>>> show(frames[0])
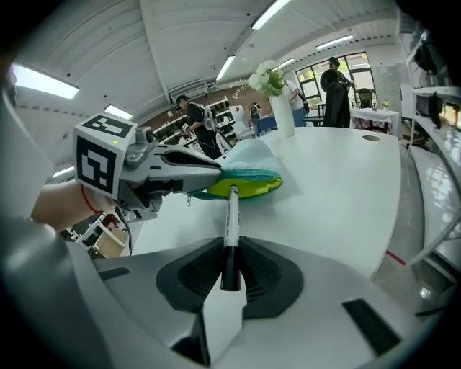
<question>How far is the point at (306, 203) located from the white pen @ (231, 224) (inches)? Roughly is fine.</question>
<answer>4 inches.</answer>
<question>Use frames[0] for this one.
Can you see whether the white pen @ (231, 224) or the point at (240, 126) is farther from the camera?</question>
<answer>The point at (240, 126).</answer>
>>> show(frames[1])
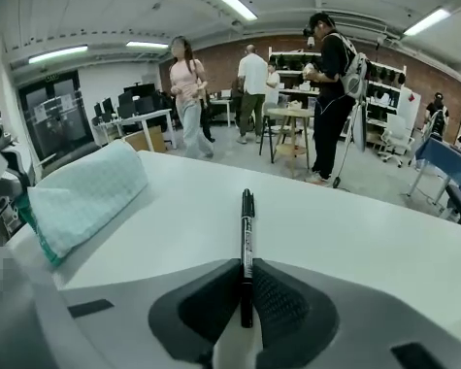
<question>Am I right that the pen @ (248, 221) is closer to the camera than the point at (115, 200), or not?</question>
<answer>Yes.</answer>
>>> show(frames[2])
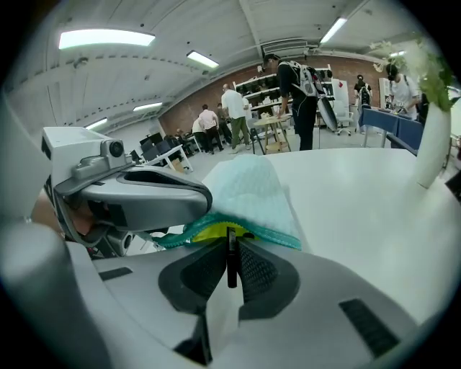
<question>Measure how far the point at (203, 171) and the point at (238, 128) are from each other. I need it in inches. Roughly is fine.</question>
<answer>53 inches.</answer>
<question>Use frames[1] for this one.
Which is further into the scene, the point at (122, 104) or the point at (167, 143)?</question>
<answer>The point at (167, 143).</answer>
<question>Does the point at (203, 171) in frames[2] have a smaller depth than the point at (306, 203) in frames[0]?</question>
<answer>No.</answer>
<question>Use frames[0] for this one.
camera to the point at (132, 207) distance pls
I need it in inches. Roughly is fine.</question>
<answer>4 inches.</answer>
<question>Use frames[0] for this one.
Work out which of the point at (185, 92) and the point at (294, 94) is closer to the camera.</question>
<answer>The point at (294, 94).</answer>
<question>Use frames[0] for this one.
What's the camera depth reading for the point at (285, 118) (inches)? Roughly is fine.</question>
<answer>15 inches.</answer>
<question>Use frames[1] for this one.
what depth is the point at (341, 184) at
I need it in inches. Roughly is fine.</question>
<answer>58 inches.</answer>
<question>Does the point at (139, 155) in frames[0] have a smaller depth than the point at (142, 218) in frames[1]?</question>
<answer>Yes.</answer>
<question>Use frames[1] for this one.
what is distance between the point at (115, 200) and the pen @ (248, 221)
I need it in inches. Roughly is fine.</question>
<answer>7 inches.</answer>
